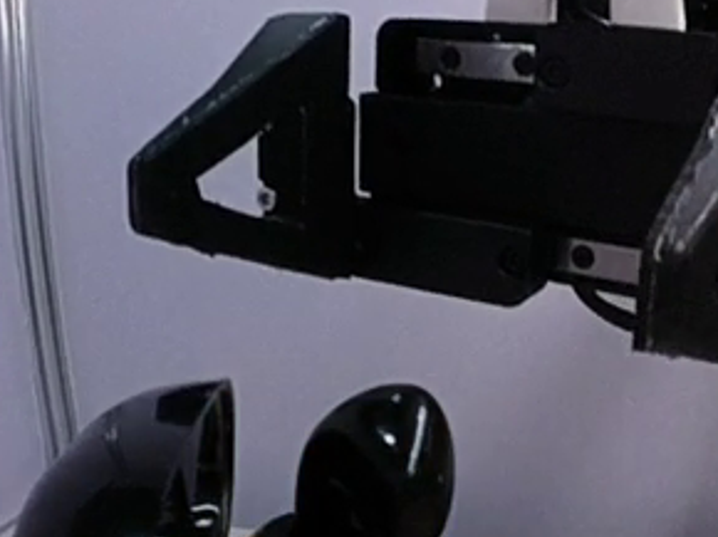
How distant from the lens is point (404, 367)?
0.824 m

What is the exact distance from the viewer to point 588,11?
0.651 feet

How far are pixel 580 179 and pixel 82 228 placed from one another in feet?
2.672

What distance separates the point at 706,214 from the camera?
0.117m

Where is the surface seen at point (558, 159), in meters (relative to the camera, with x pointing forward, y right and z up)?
(0.188, 0.044, 0.024)

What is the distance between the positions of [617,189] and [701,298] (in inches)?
2.62

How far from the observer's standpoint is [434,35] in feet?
0.691

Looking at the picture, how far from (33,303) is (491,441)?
519mm

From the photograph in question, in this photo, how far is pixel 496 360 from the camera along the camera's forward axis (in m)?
0.793

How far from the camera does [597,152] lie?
7.21 inches

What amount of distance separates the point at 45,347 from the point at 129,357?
0.345ft

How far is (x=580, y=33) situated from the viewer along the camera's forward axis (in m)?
0.179

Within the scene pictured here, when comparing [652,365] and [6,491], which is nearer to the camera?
[652,365]

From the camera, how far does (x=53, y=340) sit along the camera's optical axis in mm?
947

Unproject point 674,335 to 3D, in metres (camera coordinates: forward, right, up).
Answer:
(0.116, 0.044, -0.009)

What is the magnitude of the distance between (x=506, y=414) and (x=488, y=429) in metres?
0.023

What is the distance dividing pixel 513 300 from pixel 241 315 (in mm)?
693

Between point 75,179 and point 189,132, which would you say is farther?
point 75,179

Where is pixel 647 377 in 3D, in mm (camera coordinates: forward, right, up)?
(750, 258, -96)

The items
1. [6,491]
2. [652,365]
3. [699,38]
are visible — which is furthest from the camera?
[6,491]

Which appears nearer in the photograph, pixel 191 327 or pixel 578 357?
pixel 578 357

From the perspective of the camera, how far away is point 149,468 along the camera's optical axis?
3.18 inches

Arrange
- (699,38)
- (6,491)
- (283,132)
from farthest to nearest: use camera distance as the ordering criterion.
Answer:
(6,491) → (283,132) → (699,38)
